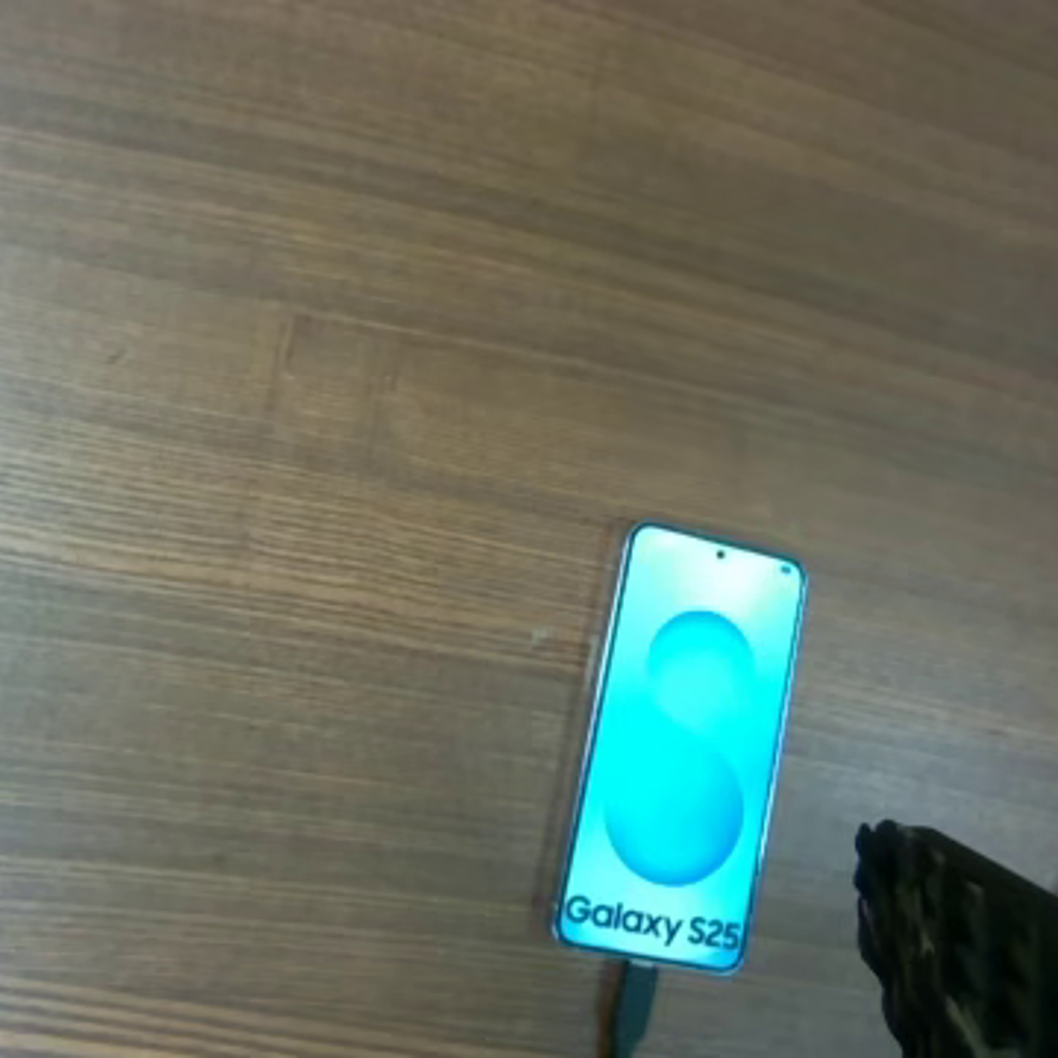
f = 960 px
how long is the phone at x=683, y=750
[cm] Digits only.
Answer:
14.5
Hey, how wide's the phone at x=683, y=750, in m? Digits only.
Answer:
0.070
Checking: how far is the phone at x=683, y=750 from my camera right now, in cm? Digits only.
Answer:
33.0
